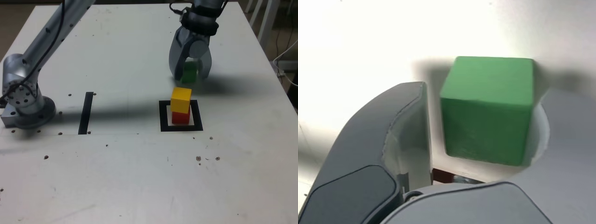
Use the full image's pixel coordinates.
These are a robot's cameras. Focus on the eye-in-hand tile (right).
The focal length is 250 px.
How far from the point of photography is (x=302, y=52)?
0.554 ft

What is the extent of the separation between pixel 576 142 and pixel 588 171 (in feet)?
0.04

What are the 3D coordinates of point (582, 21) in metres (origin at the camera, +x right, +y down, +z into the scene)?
(0.061, -0.041, 0.118)

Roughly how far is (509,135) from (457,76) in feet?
0.12

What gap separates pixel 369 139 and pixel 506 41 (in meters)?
0.09

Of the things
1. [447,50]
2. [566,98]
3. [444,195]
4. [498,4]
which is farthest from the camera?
[447,50]

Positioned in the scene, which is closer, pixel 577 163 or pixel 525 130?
pixel 577 163

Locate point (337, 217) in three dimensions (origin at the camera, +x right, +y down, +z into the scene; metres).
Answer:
(-0.028, 0.027, 0.062)

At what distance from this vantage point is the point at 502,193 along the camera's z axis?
0.06 meters

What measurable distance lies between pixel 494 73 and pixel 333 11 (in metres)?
0.10

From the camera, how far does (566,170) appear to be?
68 mm

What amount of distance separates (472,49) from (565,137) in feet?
0.25

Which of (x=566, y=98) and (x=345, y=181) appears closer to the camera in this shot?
(x=345, y=181)

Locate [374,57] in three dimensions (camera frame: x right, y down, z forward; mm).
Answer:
(-47, -35, 157)

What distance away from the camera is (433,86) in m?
0.16

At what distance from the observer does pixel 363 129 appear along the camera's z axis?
0.09 metres

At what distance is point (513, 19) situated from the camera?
12.4 centimetres

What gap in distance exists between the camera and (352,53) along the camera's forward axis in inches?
6.28

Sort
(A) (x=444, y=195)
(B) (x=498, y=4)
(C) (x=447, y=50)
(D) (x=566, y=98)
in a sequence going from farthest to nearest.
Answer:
(C) (x=447, y=50), (B) (x=498, y=4), (D) (x=566, y=98), (A) (x=444, y=195)

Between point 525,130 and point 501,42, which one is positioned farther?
point 501,42

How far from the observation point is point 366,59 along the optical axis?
160 mm

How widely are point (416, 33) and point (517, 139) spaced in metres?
0.08

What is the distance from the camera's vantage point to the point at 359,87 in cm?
17.7
